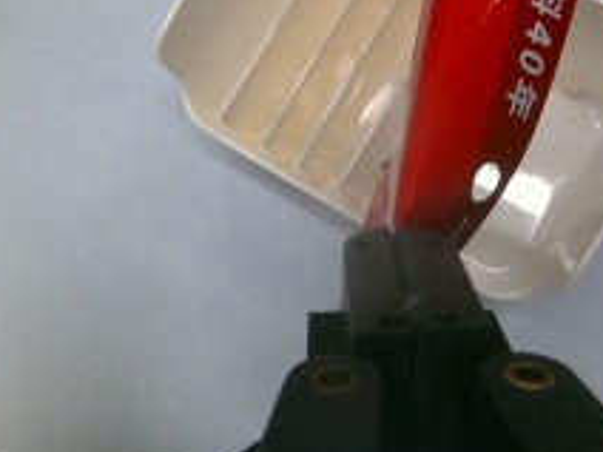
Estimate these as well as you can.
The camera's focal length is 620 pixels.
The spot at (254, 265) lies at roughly 394mm from the camera.
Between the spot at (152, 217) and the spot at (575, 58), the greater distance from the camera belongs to the spot at (152, 217).
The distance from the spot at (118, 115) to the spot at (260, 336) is 175mm.
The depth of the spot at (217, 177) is 403mm.
